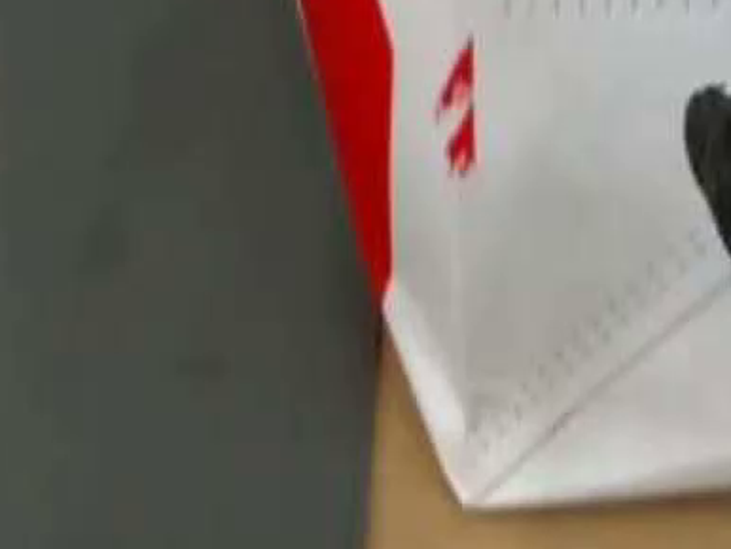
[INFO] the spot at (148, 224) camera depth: 0.344 meters.
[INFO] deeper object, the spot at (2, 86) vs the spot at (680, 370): The spot at (2, 86).
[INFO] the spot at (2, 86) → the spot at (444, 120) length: 0.283 meters.
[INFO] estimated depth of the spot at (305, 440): 0.272 meters.
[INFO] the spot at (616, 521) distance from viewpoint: 0.261 meters.
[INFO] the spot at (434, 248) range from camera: 0.254 meters.
